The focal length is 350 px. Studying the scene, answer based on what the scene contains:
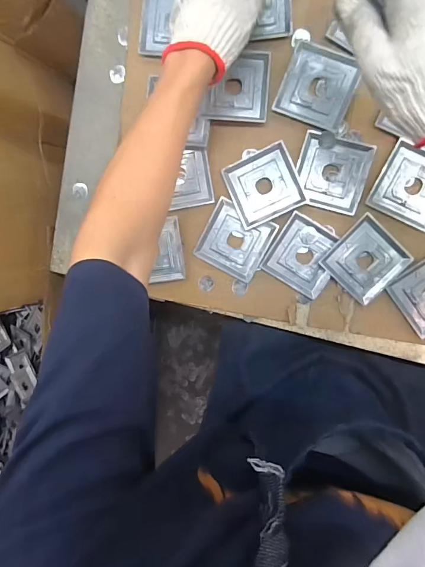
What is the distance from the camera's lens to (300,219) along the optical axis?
477 millimetres

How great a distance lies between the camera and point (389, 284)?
1.551 feet

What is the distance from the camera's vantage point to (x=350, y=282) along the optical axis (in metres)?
0.47

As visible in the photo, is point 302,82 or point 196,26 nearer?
point 196,26

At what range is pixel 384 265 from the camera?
471 mm

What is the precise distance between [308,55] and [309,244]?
0.789ft

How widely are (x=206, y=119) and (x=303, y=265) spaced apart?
0.23m

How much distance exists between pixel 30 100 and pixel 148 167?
1.390 feet

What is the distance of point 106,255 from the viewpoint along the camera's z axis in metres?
0.30

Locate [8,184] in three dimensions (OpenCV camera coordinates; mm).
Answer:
(-319, -155, 552)

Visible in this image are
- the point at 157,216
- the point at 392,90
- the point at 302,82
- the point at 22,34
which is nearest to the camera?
the point at 392,90

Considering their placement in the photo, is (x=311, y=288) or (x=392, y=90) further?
(x=311, y=288)

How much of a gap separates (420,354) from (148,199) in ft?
1.36

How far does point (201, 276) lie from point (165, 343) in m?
0.81

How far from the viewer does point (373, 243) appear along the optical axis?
18.39 inches

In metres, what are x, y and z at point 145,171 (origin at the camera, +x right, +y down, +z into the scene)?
(-0.061, -0.102, 0.324)

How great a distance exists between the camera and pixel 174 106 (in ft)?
1.11

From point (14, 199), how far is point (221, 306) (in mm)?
370

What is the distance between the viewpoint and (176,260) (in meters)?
0.51

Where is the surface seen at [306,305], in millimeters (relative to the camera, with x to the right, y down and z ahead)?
(132, 31, 497)

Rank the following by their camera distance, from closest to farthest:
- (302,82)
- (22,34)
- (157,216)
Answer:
(157,216)
(302,82)
(22,34)

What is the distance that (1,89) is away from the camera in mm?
556

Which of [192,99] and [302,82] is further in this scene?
[302,82]
